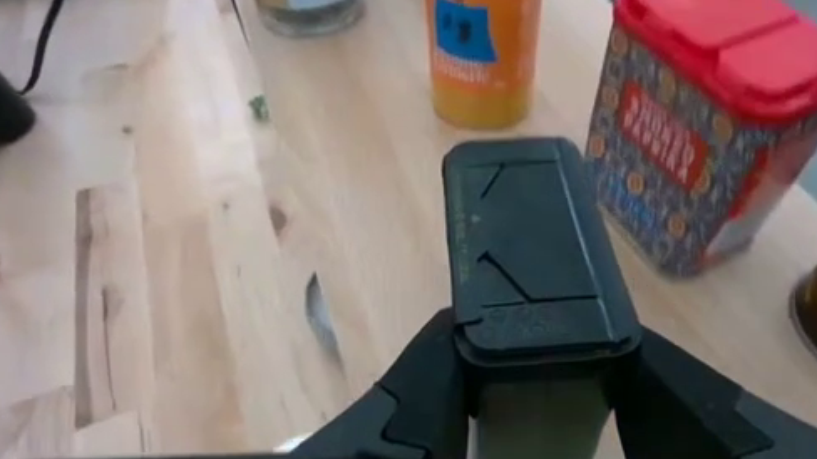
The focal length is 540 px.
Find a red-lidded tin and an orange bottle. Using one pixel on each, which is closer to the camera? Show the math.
Red-lidded tin: at (714, 111), depth ≈ 14.5 cm
Orange bottle: at (486, 19), depth ≈ 19.6 cm
Compare the depths: 14.5 < 19.6
Closer: red-lidded tin
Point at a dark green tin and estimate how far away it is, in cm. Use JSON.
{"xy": [528, 305], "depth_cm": 8.9}
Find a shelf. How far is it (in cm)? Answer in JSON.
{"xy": [171, 195], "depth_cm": 40.5}
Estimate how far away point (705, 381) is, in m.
0.08
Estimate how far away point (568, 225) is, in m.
0.10
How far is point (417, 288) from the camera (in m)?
0.19
